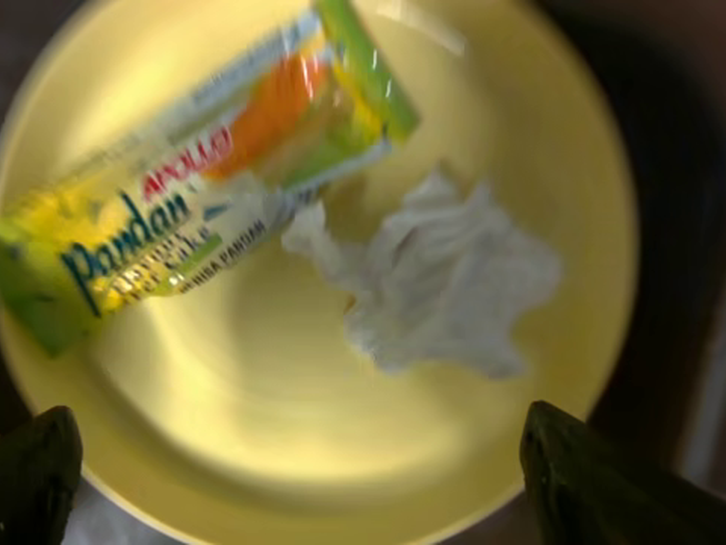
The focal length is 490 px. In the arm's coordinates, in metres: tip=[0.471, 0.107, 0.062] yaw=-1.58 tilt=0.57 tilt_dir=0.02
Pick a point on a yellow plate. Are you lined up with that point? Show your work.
Yellow plate: pixel (259, 444)
Going straight down, the gripper lands at: (293, 408)
Offset right in the picture ~ -0.010 m
Offset up in the picture ~ -0.012 m
Picture right, in the arm's axes = (cos(yaw), sin(yaw)) = (cos(-1.58), sin(-1.58)) = (-0.009, -1.000)
Picture up, in the arm's axes = (-sin(yaw), cos(yaw)) = (1.000, -0.009)
Move = offset right * picture right + offset up * picture up = -0.010 * (-0.009, -1.000) + (-0.012) * (1.000, -0.009) = (-0.012, 0.010) m
Goal = tip + move = (0.471, 0.107) + (-0.012, 0.010) = (0.459, 0.117) m
Length of the move = sqrt((-0.012)**2 + 0.010**2) = 0.016 m
Lined up (within 0.02 m)? 0.016 < 0.02, so yes
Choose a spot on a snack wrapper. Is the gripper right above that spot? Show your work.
Snack wrapper: pixel (129, 232)
Going straight down, the gripper lands at: (293, 408)
Offset right in the picture ~ -0.048 m
Offset up in the picture ~ 0.052 m
Picture right, in the arm's axes = (cos(yaw), sin(yaw)) = (cos(-1.58), sin(-1.58)) = (-0.009, -1.000)
Picture up, in the arm's axes = (-sin(yaw), cos(yaw)) = (1.000, -0.009)
Move = offset right * picture right + offset up * picture up = -0.048 * (-0.009, -1.000) + 0.052 * (1.000, -0.009) = (0.052, 0.048) m
Goal = tip + move = (0.471, 0.107) + (0.052, 0.048) = (0.523, 0.155) m
Length of the move = sqrt(0.052**2 + 0.048**2) = 0.071 m
Lined up (within 0.02 m)? 0.071 >= 0.02, so no
